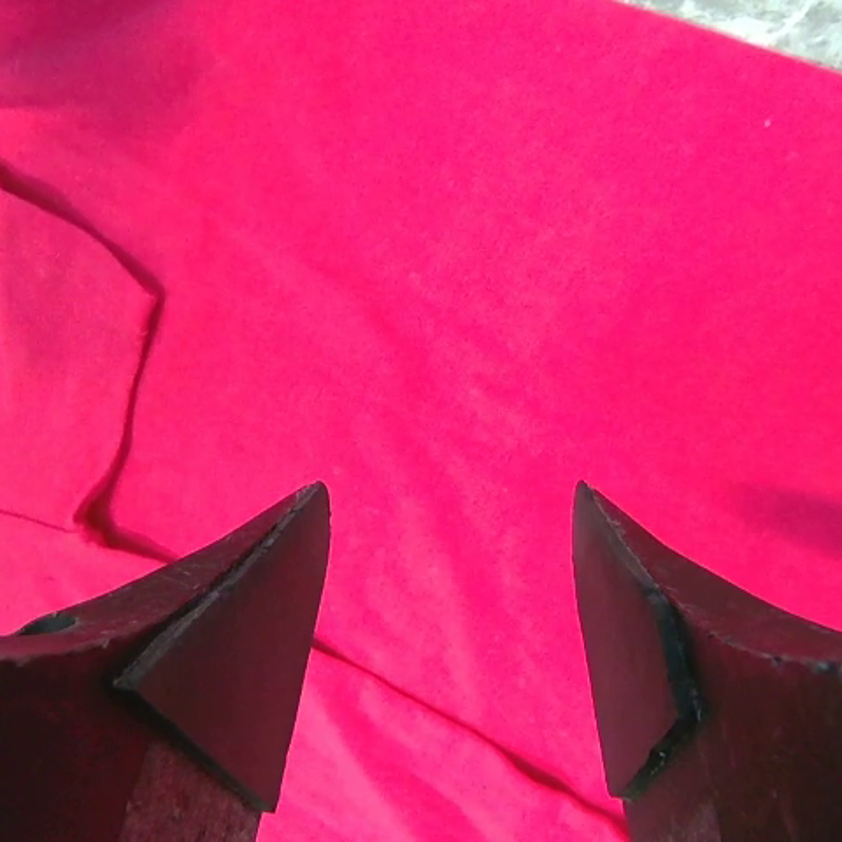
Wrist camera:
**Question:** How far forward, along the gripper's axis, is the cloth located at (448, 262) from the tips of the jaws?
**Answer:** 4.0 in from the fingertips.

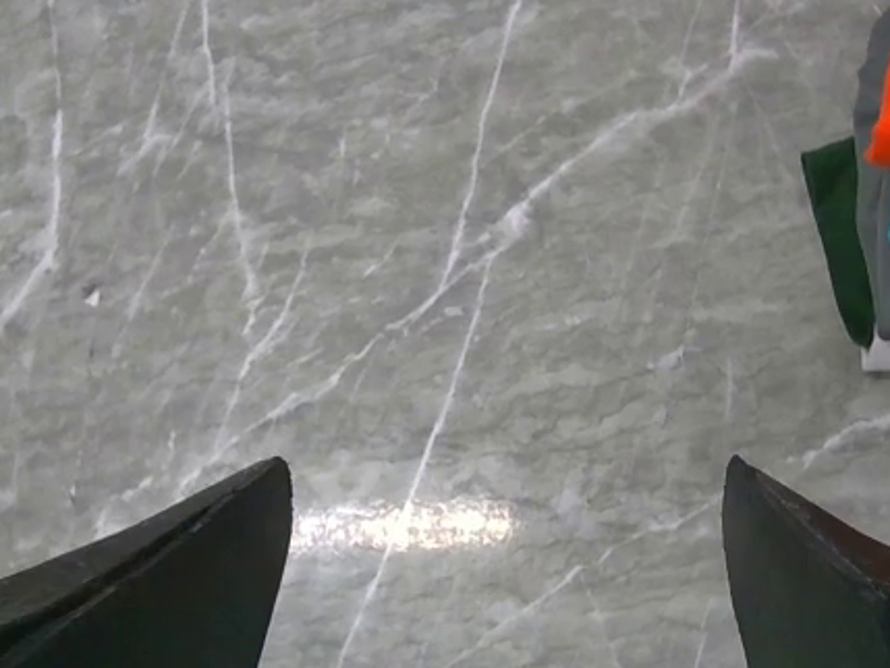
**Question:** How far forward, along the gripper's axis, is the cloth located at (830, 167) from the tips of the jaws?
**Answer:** 8.9 in from the fingertips.

